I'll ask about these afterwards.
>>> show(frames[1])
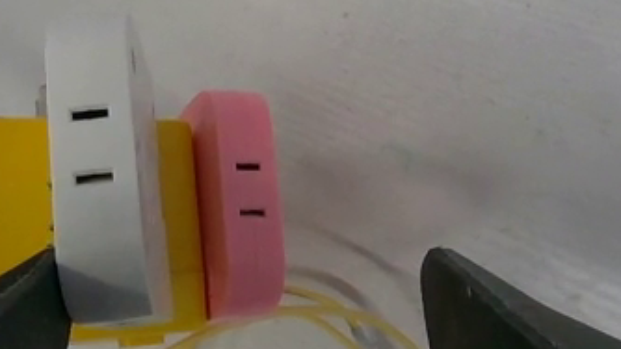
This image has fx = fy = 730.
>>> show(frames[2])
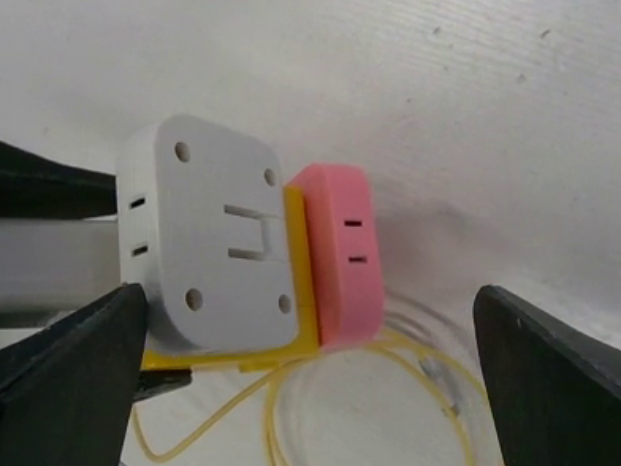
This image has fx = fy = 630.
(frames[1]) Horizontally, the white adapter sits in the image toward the left.
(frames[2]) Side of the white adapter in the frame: left.
